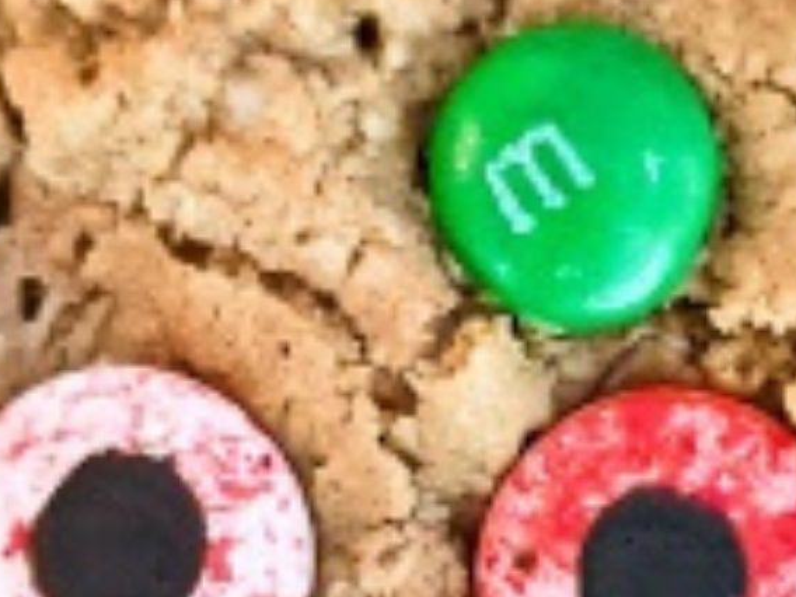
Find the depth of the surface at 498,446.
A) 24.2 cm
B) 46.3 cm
A
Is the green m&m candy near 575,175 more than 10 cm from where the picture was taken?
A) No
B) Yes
B
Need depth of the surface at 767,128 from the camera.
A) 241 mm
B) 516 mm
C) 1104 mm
A
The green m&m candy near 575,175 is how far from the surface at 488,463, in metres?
0.014 m.
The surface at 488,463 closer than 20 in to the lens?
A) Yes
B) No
A
